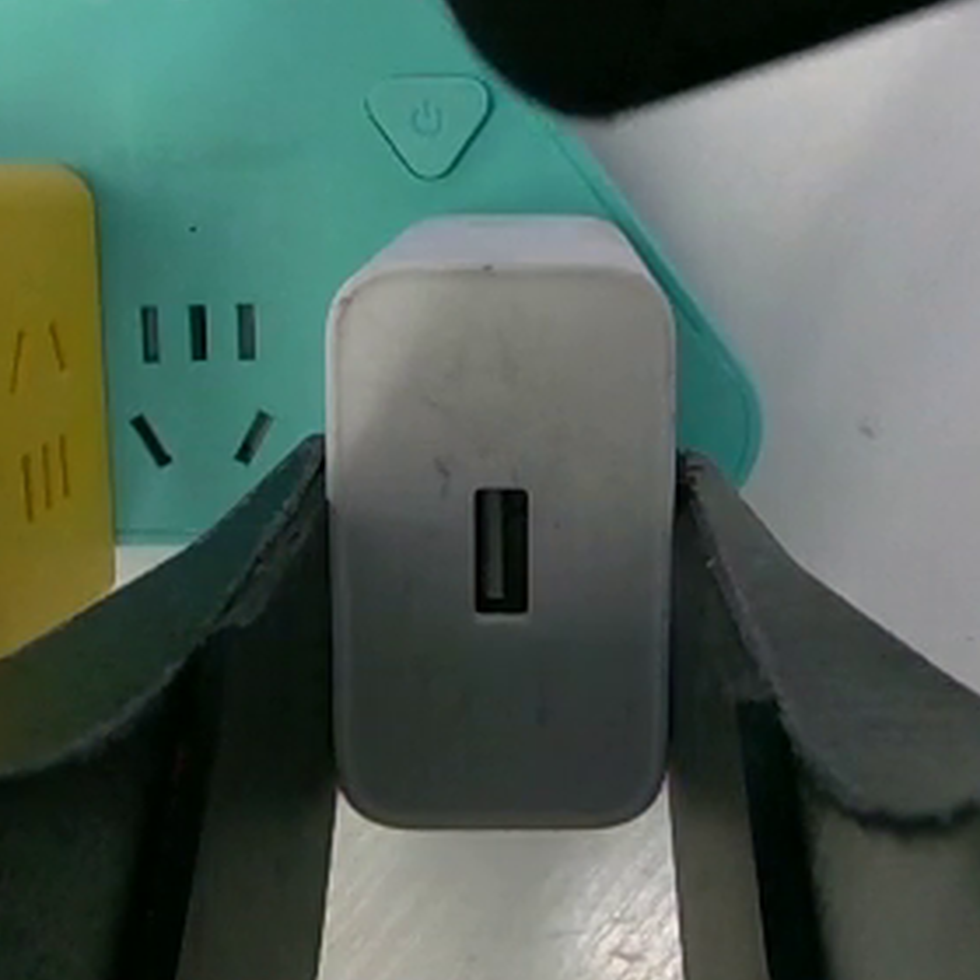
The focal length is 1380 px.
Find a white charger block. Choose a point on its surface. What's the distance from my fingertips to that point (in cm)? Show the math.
Where the fingertips would meet: pixel (517, 476), depth: about 14.9 cm
White charger block: pixel (502, 355), depth: about 12.4 cm
Ahead = object depth - fingertip depth = 12.4 - 14.9 = -2.5 cm
Right of the fingertips: about 0.0 cm
Down from the fingertips: about -1.4 cm
Distance = sqrt(ahead^2 + right^2 + down^2) = sqrt((-2.5)^2 + 0.0^2 + (-1.4)^2) = 2.9 cm
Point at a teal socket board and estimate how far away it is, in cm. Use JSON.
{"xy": [176, 5], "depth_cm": 17.9}
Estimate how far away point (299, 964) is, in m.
0.11
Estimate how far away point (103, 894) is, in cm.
6.4
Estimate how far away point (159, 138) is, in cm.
17.9
